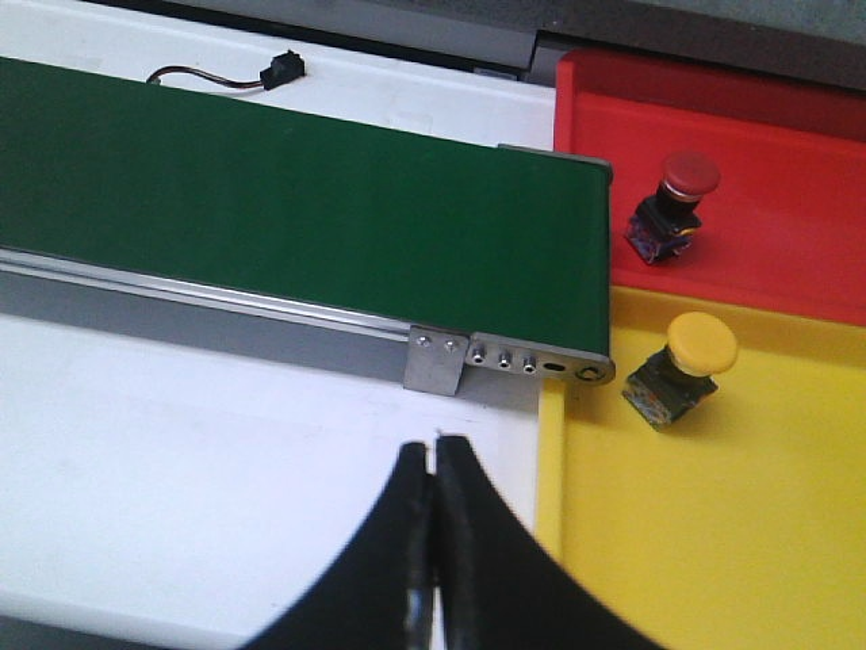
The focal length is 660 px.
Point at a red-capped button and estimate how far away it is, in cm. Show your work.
Pixel: (693, 175)
Endpoints: (663, 173), (719, 173)
Span in the image = 719 - 663 = 56 px
True span ≈ 3.6 cm
Depth = focal length · true span / span in the image = 660 · 3.6 / 56 = 42.4 cm
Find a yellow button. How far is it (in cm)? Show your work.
Pixel: (701, 344)
Endpoints: (669, 343), (736, 343)
Span in the image = 736 - 669 = 67 px
True span ≈ 3.6 cm
Depth = focal length · true span / span in the image = 660 · 3.6 / 67 = 35.5 cm
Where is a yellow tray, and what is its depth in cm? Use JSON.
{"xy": [717, 528], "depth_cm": 37.9}
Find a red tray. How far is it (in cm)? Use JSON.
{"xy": [780, 243], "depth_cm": 51.1}
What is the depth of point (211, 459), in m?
0.379
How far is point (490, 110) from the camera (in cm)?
57.2
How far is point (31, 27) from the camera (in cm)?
57.7
